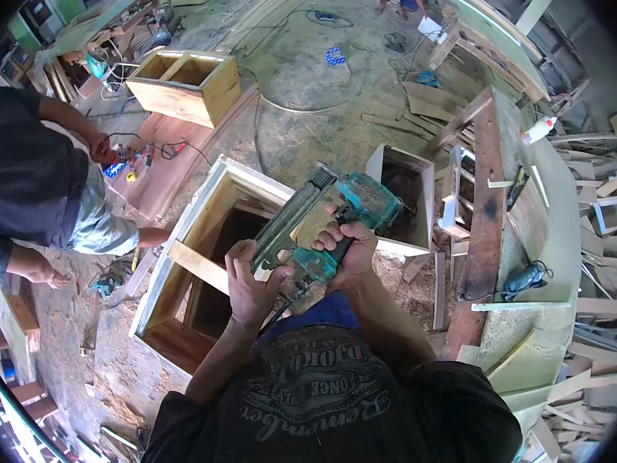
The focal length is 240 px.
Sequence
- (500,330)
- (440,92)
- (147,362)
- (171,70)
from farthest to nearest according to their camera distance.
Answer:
(440,92) > (147,362) > (171,70) > (500,330)

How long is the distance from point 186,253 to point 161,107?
4.050ft

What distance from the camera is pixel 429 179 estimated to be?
1301mm

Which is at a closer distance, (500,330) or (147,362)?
(500,330)

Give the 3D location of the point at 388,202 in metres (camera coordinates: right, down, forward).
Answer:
(0.134, -0.048, 0.378)

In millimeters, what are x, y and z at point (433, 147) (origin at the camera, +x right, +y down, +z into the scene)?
(972, -651, 1571)

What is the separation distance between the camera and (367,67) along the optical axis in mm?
1709

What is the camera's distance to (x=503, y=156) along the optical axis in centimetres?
77.8

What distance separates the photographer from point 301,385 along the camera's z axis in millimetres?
273

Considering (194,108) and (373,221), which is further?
(194,108)

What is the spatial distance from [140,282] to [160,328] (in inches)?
24.54

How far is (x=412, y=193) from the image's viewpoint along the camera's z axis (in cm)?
145.5

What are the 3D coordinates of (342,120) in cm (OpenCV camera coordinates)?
(24.9, -81.3, 158.6)

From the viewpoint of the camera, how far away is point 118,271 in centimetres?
126.2

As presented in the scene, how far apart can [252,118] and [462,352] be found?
5.855 ft

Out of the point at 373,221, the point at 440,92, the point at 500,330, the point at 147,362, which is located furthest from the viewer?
the point at 440,92

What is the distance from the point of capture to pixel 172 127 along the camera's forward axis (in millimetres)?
1299

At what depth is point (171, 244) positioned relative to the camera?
0.646 m

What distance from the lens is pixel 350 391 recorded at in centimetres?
23.8

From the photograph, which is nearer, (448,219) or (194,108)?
(448,219)

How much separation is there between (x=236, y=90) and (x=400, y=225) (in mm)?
1418

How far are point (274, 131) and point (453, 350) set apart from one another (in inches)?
63.93

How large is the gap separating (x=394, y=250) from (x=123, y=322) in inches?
73.08
